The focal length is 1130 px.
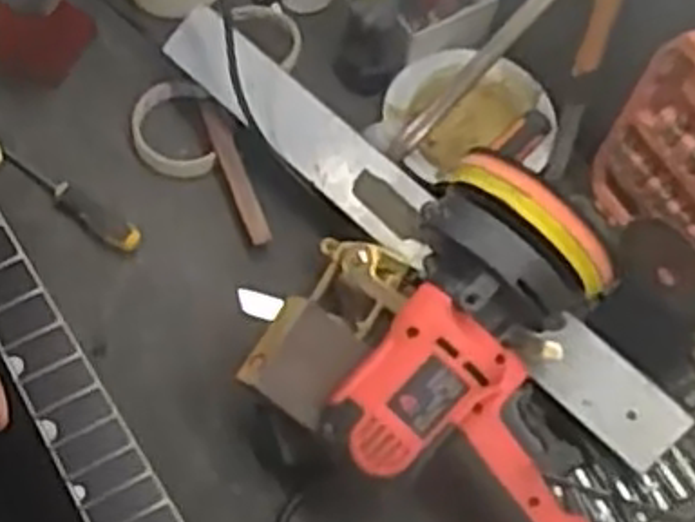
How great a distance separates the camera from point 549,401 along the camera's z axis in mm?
813

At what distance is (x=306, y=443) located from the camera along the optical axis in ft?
2.607

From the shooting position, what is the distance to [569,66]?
0.884m

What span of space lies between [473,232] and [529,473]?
0.529 ft

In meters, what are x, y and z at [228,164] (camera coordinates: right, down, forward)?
(-0.096, -0.078, 0.909)

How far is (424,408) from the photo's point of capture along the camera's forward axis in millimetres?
728

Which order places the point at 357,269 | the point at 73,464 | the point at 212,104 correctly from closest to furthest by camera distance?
1. the point at 73,464
2. the point at 357,269
3. the point at 212,104

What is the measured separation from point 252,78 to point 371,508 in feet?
1.132

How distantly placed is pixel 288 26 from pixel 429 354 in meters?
0.378

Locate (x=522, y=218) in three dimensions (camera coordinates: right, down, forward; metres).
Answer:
(0.107, -0.026, 0.734)

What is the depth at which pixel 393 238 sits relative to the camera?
2.755 feet

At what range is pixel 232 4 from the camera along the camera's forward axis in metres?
0.979

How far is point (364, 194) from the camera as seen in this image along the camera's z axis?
852mm

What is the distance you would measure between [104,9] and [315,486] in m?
0.461

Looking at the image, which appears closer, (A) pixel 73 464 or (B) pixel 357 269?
(A) pixel 73 464

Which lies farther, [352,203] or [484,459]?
[352,203]

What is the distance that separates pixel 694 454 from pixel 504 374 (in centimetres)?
17.4

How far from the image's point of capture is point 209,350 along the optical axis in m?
0.847

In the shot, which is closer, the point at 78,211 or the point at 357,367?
the point at 357,367

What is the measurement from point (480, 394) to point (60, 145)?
0.410 metres

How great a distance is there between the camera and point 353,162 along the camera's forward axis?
855 mm

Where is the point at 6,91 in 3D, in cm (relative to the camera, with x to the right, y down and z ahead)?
(-28.6, -14.3, 92.4)

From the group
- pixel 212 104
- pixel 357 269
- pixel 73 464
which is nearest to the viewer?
pixel 73 464
